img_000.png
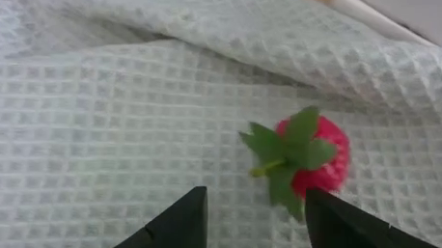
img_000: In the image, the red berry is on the right.
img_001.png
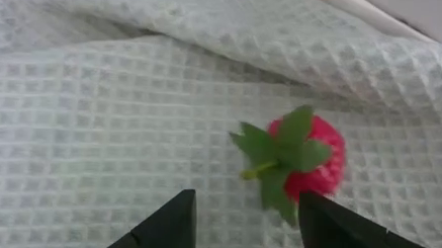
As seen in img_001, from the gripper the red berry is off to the right.
